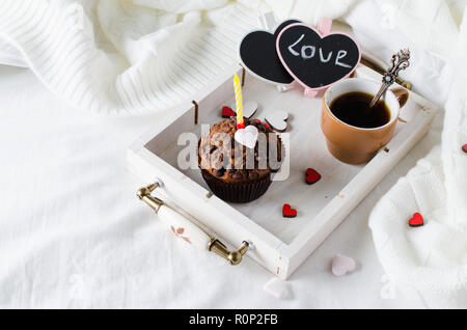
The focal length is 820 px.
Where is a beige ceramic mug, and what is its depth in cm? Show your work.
Pixel: (353, 135)
Endpoints: (335, 157), (380, 83)
Apparent size = √((380 − 335)² + (157 − 83)²) = 87 px
Physical size ≈ 7.8 cm
Depth = focal length × physical size / apparent size = 820 × 7.8 / 87 = 73.5 cm
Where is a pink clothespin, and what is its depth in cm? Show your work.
Pixel: (323, 31)
Endpoints: (311, 97), (326, 18)
Apparent size = √((326 − 311)² + (97 − 18)²) = 80 px
Physical size ≈ 8.0 cm
Depth = focal length × physical size / apparent size = 820 × 8.0 / 80 = 82.0 cm
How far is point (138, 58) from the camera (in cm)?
84.7
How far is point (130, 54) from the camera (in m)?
0.858
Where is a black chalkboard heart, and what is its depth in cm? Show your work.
Pixel: (317, 55)
Endpoints: (276, 45), (356, 64)
Apparent size = √((356 − 276)² + (64 − 45)²) = 82 px
Physical size ≈ 8.1 cm
Depth = focal length × physical size / apparent size = 820 × 8.1 / 82 = 81.0 cm
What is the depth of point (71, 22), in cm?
82.5
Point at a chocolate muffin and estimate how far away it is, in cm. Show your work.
Pixel: (238, 161)
Endpoints: (198, 150), (277, 170)
Apparent size = √((277 − 198)² + (170 − 150)²) = 81 px
Physical size ≈ 7.1 cm
Depth = focal length × physical size / apparent size = 820 × 7.1 / 81 = 71.9 cm
